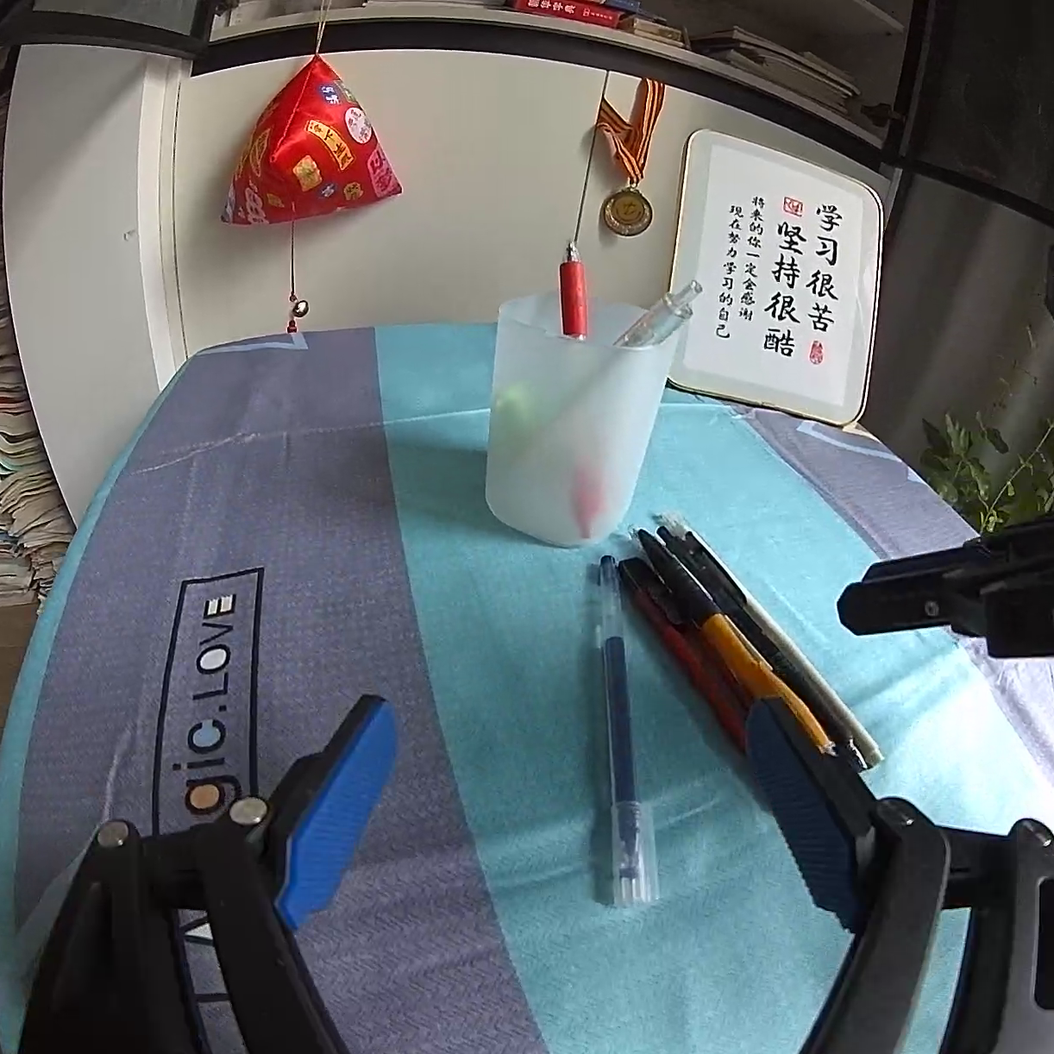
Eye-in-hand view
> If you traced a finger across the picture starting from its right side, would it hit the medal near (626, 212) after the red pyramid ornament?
no
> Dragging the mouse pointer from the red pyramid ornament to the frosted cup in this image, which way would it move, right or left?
right
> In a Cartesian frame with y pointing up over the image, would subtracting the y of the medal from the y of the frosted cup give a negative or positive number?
negative
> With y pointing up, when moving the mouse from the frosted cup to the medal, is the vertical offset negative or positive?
positive
